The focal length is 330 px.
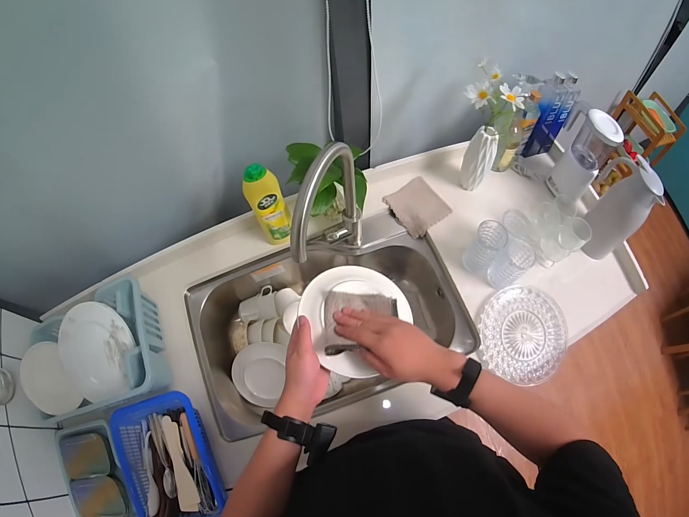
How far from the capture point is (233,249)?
79.1cm

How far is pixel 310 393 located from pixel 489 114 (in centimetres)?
62.8

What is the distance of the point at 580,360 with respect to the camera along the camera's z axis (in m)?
1.323

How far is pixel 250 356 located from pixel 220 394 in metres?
0.128

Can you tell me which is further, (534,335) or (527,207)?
(527,207)

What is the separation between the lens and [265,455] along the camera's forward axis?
0.395 metres

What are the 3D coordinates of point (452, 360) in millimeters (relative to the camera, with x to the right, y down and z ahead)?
(147, 136, 420)

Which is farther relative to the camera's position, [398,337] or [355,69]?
[355,69]

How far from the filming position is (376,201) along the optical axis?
81.8 centimetres

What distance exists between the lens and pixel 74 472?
50.1cm

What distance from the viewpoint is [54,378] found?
560 mm

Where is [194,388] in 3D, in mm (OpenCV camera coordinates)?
(-345, 292, 664)

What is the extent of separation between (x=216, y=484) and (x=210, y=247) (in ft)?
1.804

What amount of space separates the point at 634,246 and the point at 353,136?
2.574 metres

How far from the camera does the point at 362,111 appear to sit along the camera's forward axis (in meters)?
0.735

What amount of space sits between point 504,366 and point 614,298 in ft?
1.336

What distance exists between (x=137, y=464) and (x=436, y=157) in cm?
106.4

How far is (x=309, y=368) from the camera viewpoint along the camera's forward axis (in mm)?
471

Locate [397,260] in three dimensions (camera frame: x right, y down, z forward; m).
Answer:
(0.133, 0.004, 0.832)

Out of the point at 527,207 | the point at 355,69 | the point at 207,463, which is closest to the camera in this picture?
the point at 207,463

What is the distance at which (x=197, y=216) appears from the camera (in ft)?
3.010

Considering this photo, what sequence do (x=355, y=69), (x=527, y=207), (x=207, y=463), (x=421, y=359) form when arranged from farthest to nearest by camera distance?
(x=527, y=207) > (x=355, y=69) > (x=207, y=463) > (x=421, y=359)

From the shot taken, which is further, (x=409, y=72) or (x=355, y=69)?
(x=409, y=72)
